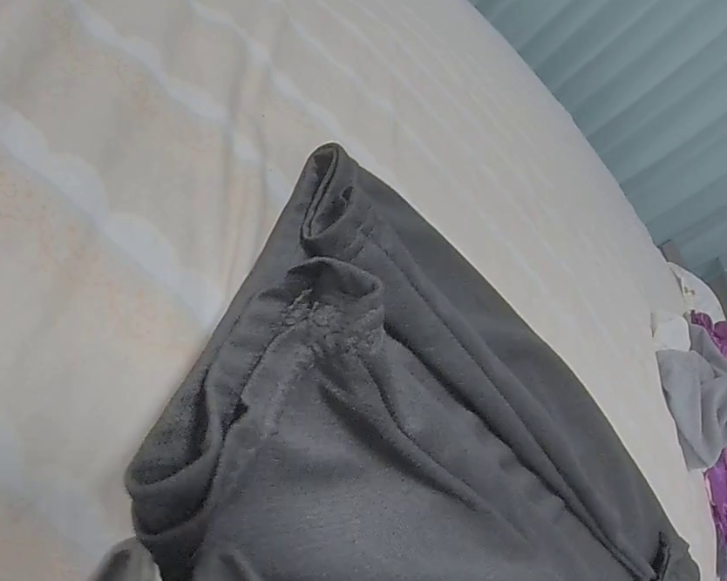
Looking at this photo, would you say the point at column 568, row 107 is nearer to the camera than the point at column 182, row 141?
No.
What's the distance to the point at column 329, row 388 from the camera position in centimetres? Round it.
Approx. 16 cm.
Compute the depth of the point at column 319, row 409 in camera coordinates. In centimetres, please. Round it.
Approx. 16 cm.
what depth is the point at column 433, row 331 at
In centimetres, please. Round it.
Approx. 20 cm.
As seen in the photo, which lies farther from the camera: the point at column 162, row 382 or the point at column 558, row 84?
The point at column 558, row 84.
